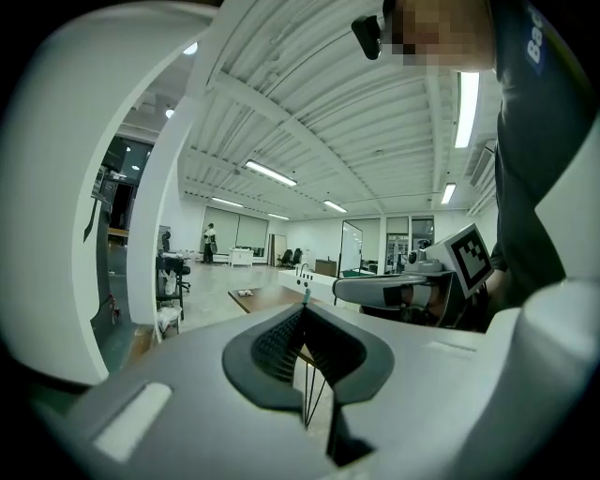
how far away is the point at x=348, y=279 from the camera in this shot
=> 0.5 ft
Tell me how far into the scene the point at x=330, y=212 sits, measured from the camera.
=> 16.3 ft
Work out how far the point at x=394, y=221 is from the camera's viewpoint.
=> 14.3 ft
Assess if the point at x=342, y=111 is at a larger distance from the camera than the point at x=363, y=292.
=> Yes
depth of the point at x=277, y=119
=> 4.8 ft
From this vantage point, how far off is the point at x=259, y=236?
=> 17.5 ft
